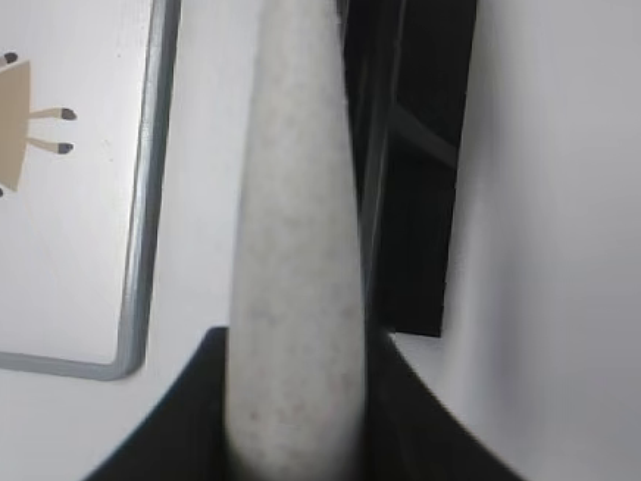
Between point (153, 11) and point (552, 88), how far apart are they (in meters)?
0.183

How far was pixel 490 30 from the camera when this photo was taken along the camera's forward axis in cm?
31.9

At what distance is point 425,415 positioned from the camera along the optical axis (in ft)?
0.292

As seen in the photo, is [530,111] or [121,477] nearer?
[121,477]

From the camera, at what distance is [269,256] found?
9.4cm

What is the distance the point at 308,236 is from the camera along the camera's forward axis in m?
0.095

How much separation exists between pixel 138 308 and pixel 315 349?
0.261m

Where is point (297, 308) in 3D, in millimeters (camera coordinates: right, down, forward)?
(-3, 9, 91)

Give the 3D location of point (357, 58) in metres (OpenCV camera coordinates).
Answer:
(0.010, -0.050, 0.197)

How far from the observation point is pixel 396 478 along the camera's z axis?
3.03 inches

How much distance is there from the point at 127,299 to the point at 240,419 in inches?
10.17

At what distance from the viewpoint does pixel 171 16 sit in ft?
1.095

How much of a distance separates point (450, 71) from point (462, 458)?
0.855 feet

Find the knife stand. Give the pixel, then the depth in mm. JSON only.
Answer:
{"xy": [397, 127], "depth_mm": 214}

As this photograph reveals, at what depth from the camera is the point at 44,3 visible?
33.7 cm

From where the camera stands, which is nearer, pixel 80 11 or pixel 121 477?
pixel 121 477

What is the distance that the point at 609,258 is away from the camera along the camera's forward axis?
315 millimetres

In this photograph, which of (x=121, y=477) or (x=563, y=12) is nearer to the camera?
(x=121, y=477)
